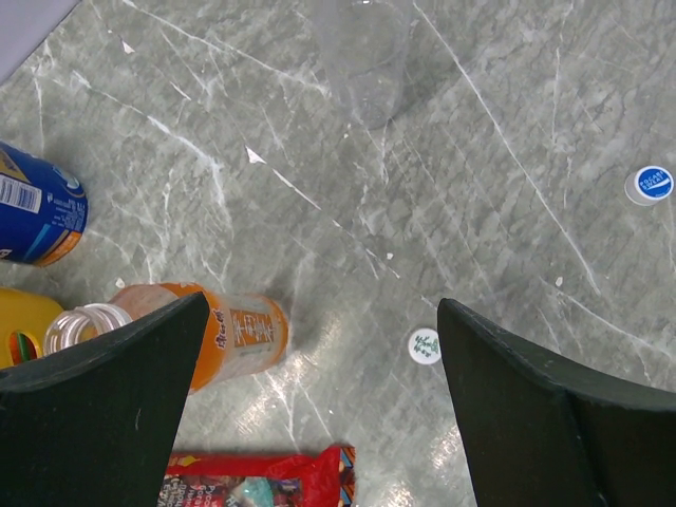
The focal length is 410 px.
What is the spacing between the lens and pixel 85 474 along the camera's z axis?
80 millimetres

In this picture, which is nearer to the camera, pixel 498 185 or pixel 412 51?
pixel 498 185

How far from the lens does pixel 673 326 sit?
0.33 m

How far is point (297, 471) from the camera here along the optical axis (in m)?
0.32

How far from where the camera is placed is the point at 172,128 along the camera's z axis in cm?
41.6

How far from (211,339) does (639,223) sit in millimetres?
351

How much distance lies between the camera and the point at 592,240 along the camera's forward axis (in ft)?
1.13

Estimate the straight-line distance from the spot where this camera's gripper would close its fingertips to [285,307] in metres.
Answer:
0.23

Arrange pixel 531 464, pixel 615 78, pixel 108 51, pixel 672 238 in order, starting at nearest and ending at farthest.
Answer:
pixel 531 464, pixel 672 238, pixel 615 78, pixel 108 51

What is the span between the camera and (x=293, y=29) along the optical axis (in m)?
0.42

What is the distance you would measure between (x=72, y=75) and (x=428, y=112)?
0.38 meters

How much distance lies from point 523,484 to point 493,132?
0.35 m

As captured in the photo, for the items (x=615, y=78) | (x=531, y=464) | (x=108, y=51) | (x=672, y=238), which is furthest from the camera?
(x=108, y=51)

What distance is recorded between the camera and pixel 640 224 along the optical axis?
1.122 ft

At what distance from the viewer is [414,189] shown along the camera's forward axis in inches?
14.67

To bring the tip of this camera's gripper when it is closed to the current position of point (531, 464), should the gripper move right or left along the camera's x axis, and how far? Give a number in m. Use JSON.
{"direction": "right", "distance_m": 0.043}

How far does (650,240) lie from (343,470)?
12.41 inches

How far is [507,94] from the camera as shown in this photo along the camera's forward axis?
1.231 ft

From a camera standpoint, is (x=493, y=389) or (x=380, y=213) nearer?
(x=493, y=389)

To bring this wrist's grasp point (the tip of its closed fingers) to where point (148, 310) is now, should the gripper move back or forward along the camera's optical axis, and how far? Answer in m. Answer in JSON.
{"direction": "forward", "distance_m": 0.032}

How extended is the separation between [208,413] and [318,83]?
0.32 meters

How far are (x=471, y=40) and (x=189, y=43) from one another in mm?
286

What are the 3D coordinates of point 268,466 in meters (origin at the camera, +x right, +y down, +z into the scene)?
(-0.054, 0.168, 0.329)

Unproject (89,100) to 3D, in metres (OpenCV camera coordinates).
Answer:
(-0.263, -0.165, 0.435)

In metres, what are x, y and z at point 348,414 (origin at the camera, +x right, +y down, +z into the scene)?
(0.010, 0.134, 0.349)

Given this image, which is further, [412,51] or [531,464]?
[412,51]

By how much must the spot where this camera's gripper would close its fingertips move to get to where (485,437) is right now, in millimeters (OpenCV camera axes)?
(42, 27, -49)
